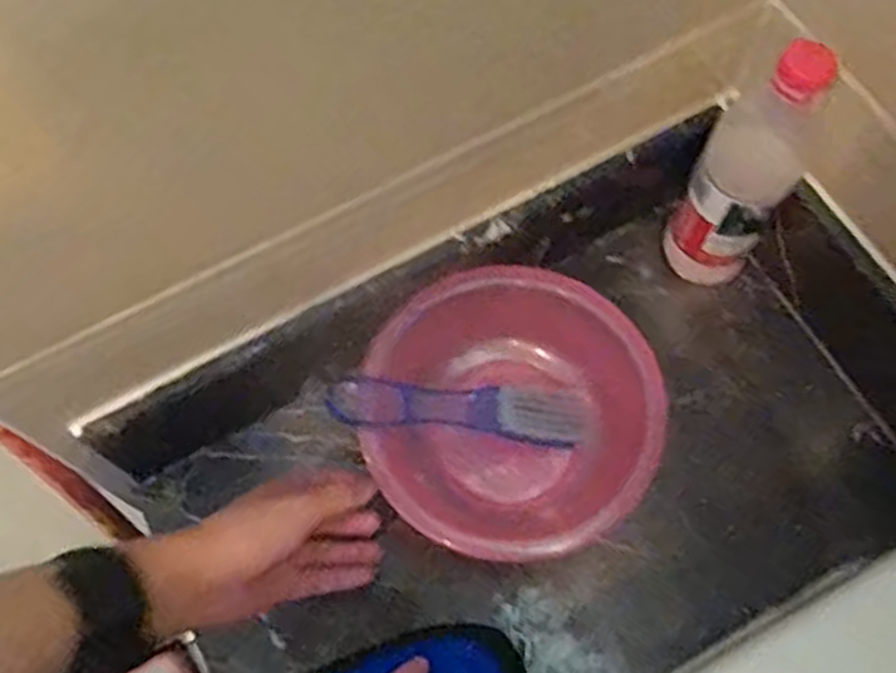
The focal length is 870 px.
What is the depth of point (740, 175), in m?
0.560
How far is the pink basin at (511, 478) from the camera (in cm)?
59.9
